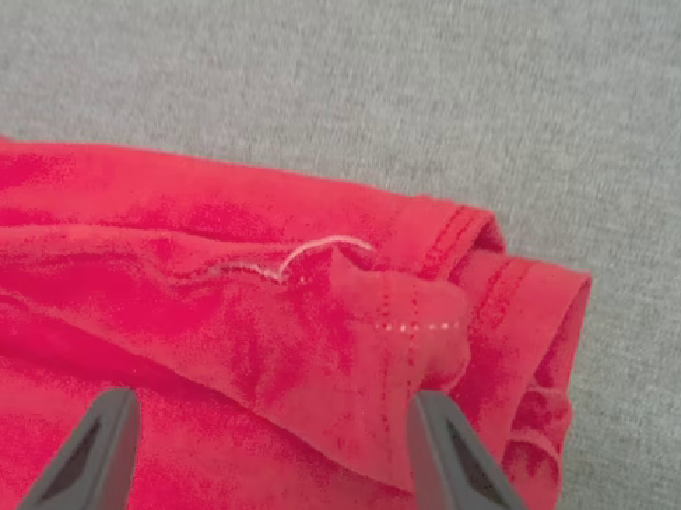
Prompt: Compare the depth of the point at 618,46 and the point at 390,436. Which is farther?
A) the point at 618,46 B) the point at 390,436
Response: A

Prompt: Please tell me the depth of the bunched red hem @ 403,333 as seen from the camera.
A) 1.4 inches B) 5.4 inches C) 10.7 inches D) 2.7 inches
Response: B

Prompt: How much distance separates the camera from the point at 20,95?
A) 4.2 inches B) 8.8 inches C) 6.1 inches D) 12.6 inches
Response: B

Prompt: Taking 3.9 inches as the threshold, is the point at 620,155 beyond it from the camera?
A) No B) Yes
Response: B

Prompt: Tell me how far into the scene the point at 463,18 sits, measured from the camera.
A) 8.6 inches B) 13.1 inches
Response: A

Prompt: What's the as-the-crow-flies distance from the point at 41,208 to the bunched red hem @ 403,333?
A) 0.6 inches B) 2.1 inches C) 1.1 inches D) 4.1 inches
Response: D

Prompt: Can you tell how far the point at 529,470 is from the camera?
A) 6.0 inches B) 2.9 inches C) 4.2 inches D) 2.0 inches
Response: A

